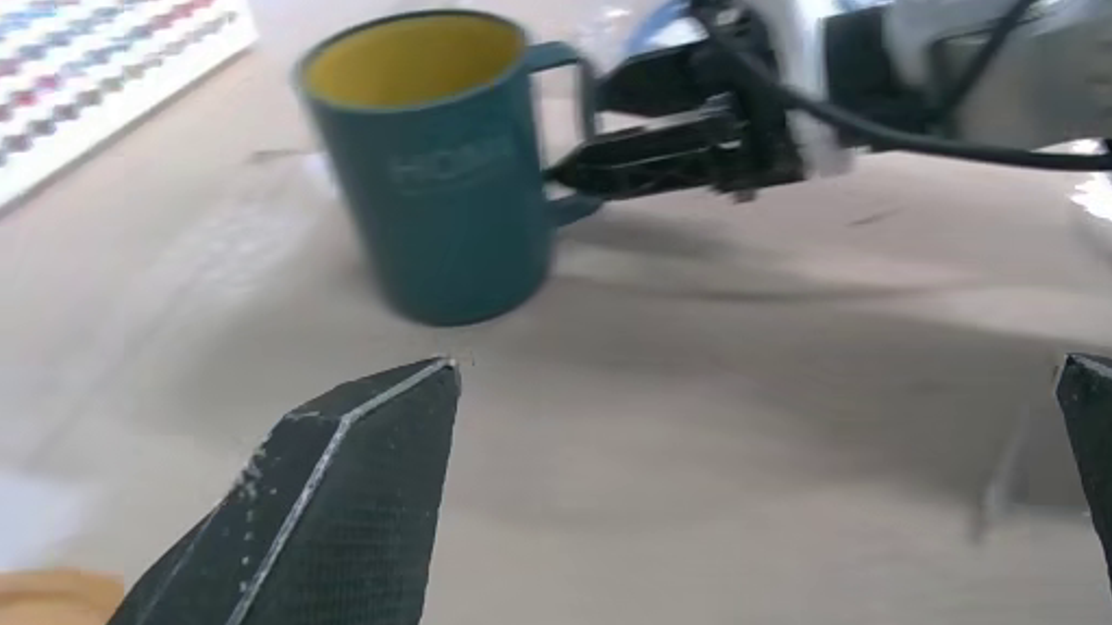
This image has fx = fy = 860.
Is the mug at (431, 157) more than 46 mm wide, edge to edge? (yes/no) Yes
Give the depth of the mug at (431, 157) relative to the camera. Depth: 28.3 cm.
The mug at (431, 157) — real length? 11.7 cm or so.
